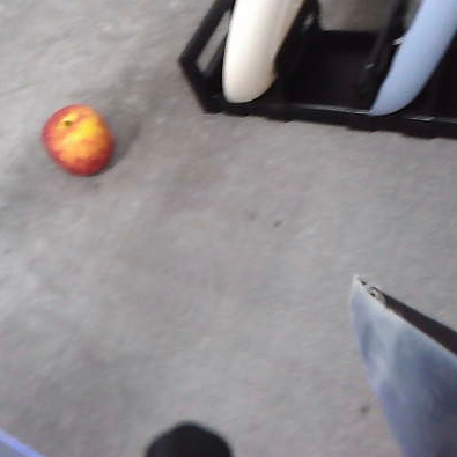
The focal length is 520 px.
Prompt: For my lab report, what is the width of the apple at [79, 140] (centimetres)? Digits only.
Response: 6.8

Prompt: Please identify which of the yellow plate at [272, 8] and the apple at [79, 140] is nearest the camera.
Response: yellow plate

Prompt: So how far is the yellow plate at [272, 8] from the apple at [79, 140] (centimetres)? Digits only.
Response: 24.0

